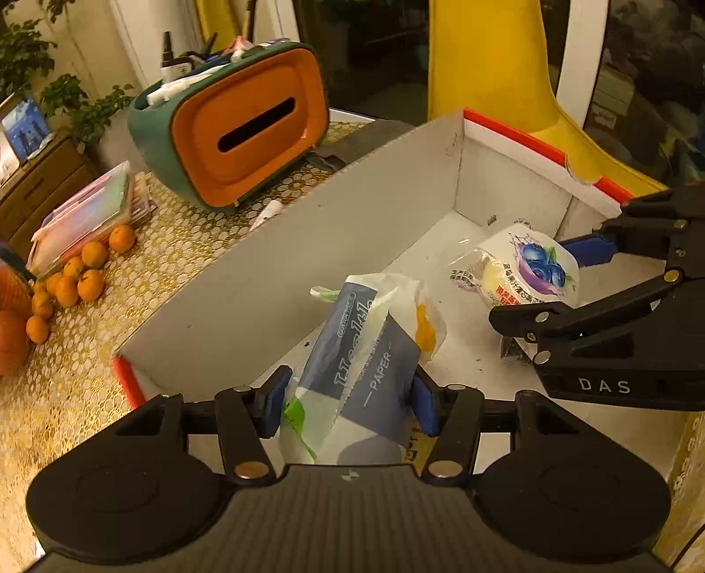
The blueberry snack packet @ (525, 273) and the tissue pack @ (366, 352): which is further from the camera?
the blueberry snack packet
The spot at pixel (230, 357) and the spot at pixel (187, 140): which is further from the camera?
the spot at pixel (187, 140)
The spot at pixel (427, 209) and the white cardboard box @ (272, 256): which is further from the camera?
the spot at pixel (427, 209)
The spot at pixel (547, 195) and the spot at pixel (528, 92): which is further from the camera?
the spot at pixel (528, 92)
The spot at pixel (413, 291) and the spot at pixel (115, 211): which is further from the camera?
the spot at pixel (115, 211)
